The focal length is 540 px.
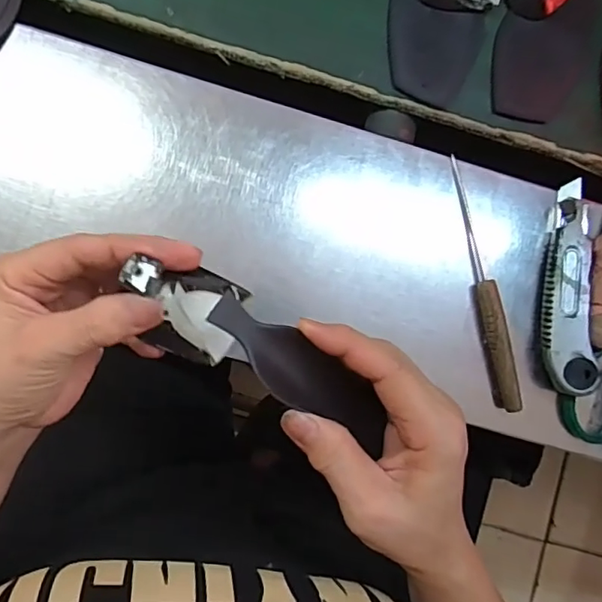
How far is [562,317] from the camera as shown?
0.410 meters

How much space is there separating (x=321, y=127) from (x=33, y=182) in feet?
0.715

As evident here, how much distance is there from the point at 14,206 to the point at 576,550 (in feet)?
4.648

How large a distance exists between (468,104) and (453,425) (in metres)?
0.303

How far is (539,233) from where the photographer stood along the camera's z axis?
1.423ft

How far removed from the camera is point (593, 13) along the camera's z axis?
18.34 inches

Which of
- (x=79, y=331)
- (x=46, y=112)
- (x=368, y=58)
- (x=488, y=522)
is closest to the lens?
(x=79, y=331)

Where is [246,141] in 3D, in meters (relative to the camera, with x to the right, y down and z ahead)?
(-0.041, -0.121, 0.414)

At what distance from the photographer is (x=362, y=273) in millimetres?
419

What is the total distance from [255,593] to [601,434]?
306 mm

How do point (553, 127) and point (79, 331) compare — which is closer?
point (79, 331)

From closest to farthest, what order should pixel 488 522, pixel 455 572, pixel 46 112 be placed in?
pixel 455 572, pixel 46 112, pixel 488 522

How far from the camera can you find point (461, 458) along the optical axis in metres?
0.259

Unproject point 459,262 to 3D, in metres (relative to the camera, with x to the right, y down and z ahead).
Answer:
(0.123, -0.030, 0.425)

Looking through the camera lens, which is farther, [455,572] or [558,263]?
[558,263]

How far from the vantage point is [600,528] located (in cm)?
129.0

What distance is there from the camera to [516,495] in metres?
1.301

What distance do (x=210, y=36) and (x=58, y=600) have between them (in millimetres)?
398

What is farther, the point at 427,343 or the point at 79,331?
the point at 427,343

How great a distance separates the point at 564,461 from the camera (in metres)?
1.254

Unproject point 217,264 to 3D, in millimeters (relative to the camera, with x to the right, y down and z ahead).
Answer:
(-63, -27, 408)

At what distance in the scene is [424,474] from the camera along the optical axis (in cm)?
25.4

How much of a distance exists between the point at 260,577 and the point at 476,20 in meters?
0.445
